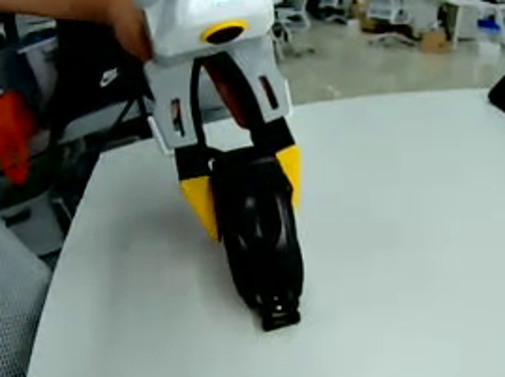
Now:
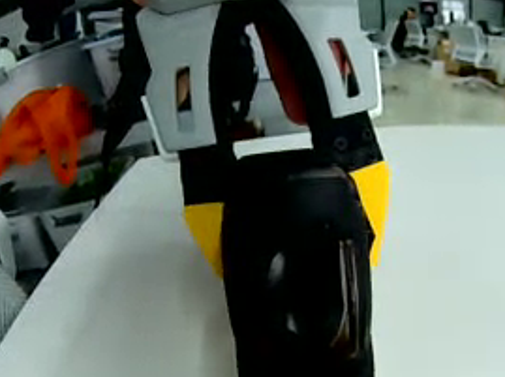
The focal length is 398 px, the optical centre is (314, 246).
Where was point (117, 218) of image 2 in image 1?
[106, 197]
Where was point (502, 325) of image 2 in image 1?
[387, 232]
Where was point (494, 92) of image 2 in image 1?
[410, 46]
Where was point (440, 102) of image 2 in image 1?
[356, 60]
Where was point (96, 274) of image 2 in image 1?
[105, 241]
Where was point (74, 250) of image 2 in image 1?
[79, 225]
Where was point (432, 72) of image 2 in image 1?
[348, 31]
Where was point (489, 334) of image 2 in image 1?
[378, 238]
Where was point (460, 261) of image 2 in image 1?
[360, 197]
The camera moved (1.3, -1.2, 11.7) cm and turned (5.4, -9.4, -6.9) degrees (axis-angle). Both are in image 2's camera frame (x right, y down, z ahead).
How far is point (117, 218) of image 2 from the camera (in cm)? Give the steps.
Match in image 1: (106, 197)
Lens distortion: too large to triangulate
Depth ≈ 32.0 cm
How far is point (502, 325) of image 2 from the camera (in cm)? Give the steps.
Match in image 1: (387, 232)
Lens distortion: too large to triangulate
Depth ≈ 18.1 cm
